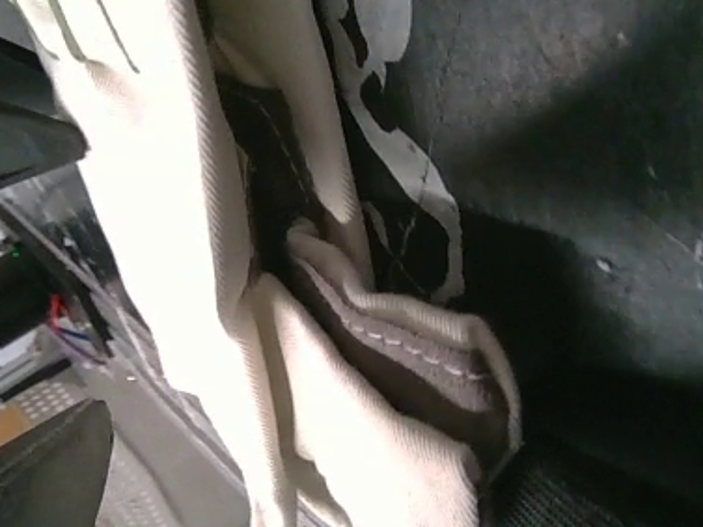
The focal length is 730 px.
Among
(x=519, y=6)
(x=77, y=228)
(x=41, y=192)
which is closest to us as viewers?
(x=519, y=6)

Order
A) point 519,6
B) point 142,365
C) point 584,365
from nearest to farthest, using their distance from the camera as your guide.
point 519,6 < point 584,365 < point 142,365

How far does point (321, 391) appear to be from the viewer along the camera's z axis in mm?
134

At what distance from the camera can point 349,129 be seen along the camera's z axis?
13.5cm

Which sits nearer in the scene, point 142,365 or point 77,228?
point 77,228

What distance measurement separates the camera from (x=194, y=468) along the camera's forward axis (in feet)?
1.767

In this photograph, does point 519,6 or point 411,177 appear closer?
point 519,6

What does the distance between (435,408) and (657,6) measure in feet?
0.215

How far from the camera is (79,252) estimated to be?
0.431m

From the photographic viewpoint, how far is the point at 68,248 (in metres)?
0.457

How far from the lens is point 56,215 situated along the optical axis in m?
0.425

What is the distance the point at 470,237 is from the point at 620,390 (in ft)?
0.110

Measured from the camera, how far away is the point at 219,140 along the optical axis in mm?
124

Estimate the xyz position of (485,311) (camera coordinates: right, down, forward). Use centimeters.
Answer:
(2.4, 0.9, 13.2)

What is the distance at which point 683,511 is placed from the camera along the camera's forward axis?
88 millimetres

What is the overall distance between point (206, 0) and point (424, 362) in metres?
0.071

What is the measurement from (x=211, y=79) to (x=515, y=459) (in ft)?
0.261

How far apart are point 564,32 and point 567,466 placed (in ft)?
0.189

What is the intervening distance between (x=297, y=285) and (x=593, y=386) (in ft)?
0.184

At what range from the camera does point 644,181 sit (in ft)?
0.298

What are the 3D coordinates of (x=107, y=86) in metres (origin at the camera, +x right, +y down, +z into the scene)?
(-0.053, -0.038, 0.159)

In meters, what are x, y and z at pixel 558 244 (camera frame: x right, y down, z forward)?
(0.030, -0.003, 0.108)

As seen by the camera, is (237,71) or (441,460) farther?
(237,71)
